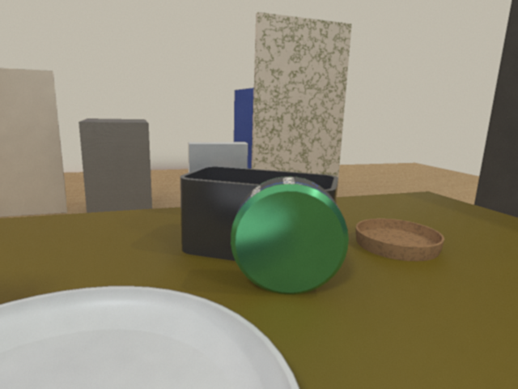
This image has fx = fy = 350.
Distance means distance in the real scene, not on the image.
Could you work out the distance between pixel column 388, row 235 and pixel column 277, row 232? 19.0 centimetres
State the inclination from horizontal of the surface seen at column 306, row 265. 90°
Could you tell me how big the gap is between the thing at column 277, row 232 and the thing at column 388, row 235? 7.6 centimetres
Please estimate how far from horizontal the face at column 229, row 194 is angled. 90°
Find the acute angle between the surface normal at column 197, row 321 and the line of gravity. 38°
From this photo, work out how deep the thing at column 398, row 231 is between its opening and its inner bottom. 1.1 centimetres
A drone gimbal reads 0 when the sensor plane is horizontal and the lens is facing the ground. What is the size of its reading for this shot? 76°
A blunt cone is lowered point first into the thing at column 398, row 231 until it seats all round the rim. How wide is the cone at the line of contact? 8.2 centimetres
